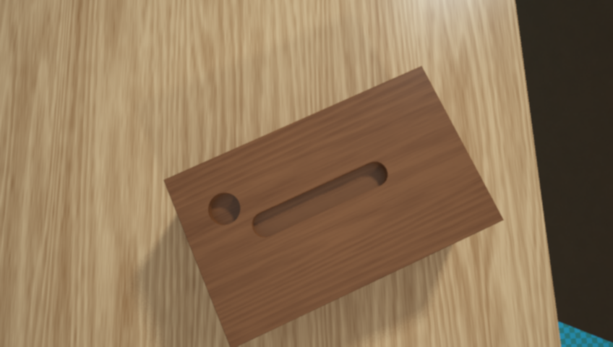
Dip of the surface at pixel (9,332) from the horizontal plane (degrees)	0
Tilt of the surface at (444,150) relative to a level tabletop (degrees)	0
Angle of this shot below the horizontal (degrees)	82
